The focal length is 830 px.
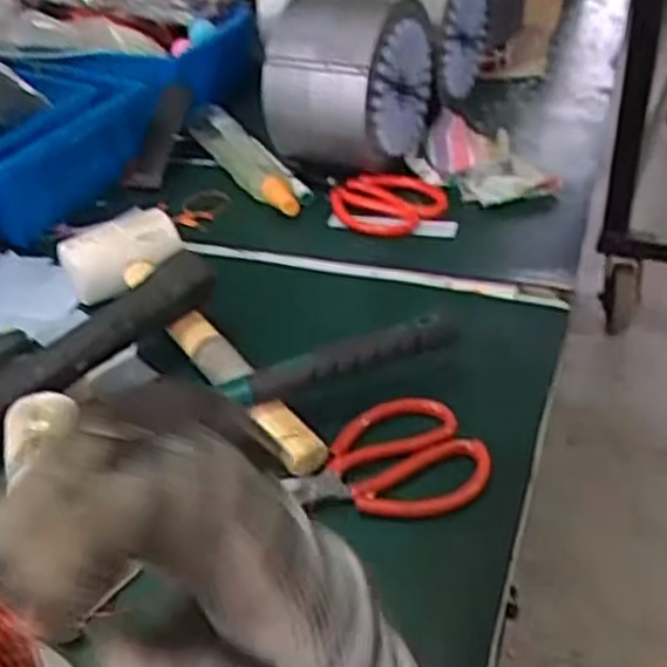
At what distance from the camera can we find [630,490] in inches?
56.34

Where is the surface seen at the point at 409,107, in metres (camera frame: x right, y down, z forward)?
(0.071, -0.211, 0.783)

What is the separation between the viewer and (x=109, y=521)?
14.5 centimetres

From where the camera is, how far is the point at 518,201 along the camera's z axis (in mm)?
728

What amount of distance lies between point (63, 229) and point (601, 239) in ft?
3.955

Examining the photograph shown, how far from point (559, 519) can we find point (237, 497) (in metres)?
1.299

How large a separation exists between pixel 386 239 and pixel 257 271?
0.112 m

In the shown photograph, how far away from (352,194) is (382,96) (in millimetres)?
86

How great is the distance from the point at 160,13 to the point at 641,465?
42.89 inches

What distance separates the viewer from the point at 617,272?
1725mm

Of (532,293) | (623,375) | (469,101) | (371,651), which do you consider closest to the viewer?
(371,651)

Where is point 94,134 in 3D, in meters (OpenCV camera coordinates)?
(-0.218, -0.182, 0.760)

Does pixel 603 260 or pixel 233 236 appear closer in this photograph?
pixel 233 236

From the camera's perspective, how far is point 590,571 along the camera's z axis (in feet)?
4.215

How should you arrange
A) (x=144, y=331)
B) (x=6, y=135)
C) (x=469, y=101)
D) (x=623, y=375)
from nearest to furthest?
(x=144, y=331), (x=6, y=135), (x=469, y=101), (x=623, y=375)

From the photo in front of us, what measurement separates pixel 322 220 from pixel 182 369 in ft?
0.703

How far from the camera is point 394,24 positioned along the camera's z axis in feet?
2.359

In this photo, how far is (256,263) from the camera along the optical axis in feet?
2.220

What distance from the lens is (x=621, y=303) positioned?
1.789 m

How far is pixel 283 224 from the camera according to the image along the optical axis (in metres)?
0.716

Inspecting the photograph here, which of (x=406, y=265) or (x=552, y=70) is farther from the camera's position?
(x=552, y=70)

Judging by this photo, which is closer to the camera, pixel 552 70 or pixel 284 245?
pixel 284 245

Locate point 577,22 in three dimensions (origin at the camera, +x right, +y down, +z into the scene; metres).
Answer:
(0.337, -0.430, 1.172)
